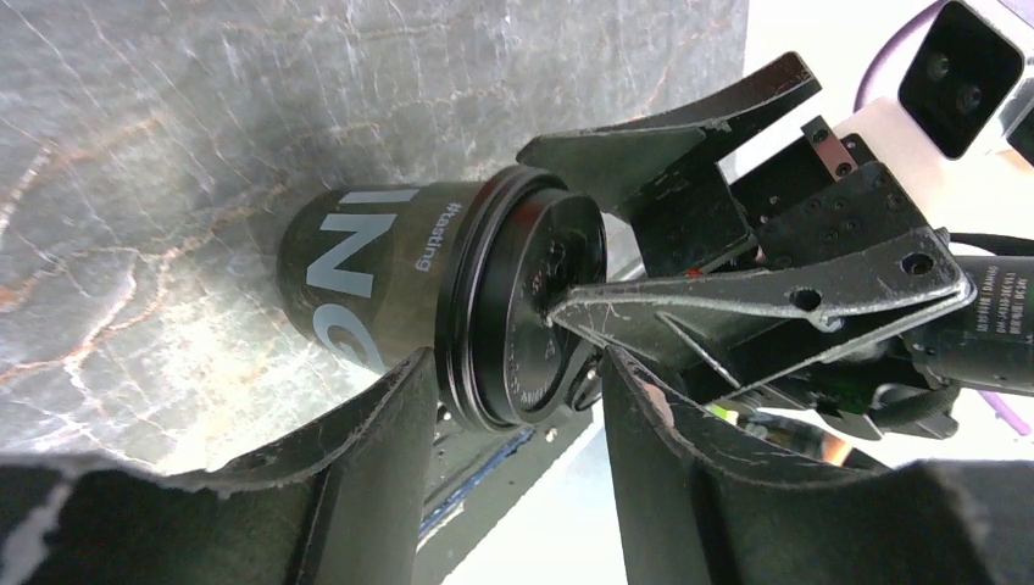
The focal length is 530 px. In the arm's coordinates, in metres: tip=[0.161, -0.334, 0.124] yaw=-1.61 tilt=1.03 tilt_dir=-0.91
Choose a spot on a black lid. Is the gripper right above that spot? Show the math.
Black lid: at (524, 311)
Where the gripper would land: (509, 357)
Gap right in the image ≈ 0.009 m
Gap up in the image ≈ 0.011 m
Image right, in the arm's axes = (cos(yaw), sin(yaw)) = (cos(-1.61), sin(-1.61)) = (-0.039, -0.999)
Image up, in the arm's axes = (-sin(yaw), cos(yaw)) = (0.999, -0.039)
Move = gap right × image right + gap up × image up = 0.009 × (-0.039, -0.999) + 0.011 × (0.999, -0.039) = (0.011, -0.009) m
New position = tip + move = (0.161, -0.334) + (0.011, -0.009) = (0.172, -0.343) m
Length of the move = √(0.011² + (-0.009)²) = 0.014 m
Lined up (within 0.02 m)? 0.014 < 0.02, so yes
